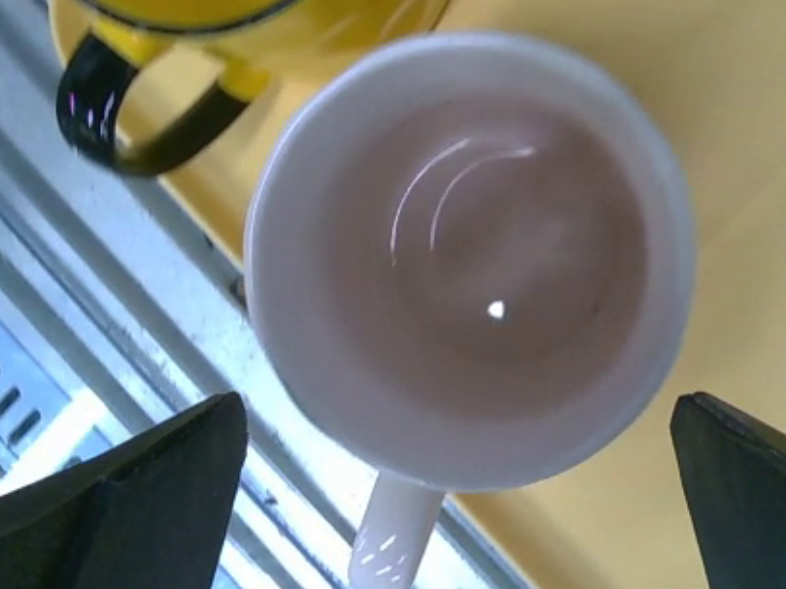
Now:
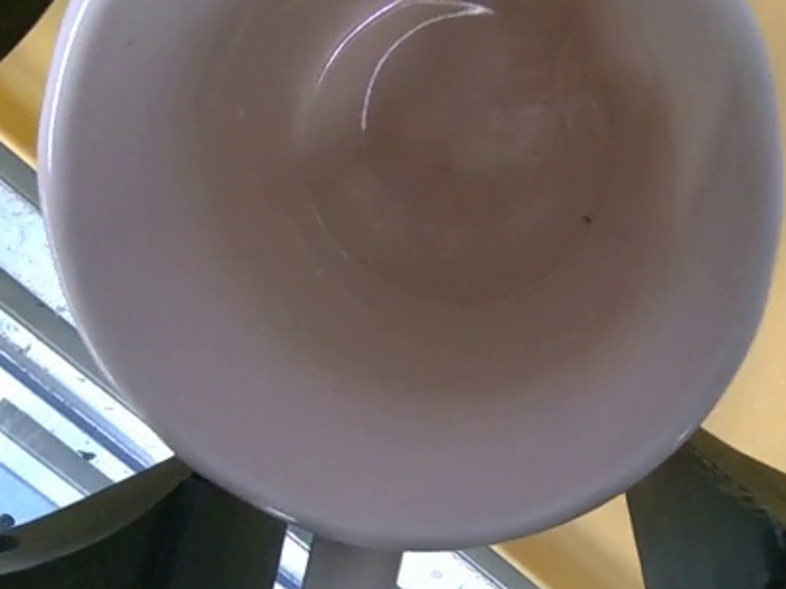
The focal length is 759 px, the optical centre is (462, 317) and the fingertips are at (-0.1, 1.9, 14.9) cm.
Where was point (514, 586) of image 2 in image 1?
out of view
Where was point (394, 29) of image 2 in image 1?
[463, 161]
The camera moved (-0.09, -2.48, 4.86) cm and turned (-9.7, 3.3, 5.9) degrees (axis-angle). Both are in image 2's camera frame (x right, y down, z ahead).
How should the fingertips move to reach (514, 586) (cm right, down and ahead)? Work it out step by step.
In image 1: out of view, so can't triangulate
Depth ≈ 20.9 cm
Right of the camera = (x - centre x) × depth / focal length = (514 - 462) × 20.9 / 759 = 1.4 cm
Down from the camera = (y - centre y) × depth / focal length = (586 - 317) × 20.9 / 759 = 7.4 cm
From the fingertips = (right, down, depth) - fingertips = (1.4, 7.4, 20.9) - (-0.1, 1.9, 14.9) = (1.5, 5.5, 6.0) cm
If I closed now, would that point be between the fingertips? no
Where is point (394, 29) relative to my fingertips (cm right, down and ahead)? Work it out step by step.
In image 1: (463, 161)
Lens distortion: small
Without the rotation = (463, 161) rotated by (9.7, -3.3, -5.9) degrees = (394, 24)
Disparity in y = 24 - 29 = -5 px, too small to triangulate
Depth ≈ 13.0 cm
Right of the camera = (x - centre x) × depth / focal length = (394 - 462) × 13.0 / 759 = -1.2 cm
Down from the camera = (y - centre y) × depth / focal length = (29 - 317) × 13.0 / 759 = -4.9 cm
From the fingertips = (right, down, depth) - fingertips = (-1.2, -4.9, 13.0) - (-0.1, 1.9, 14.9) = (-1.1, -6.8, -1.9) cm
If I closed now, would that point be between the fingertips? no
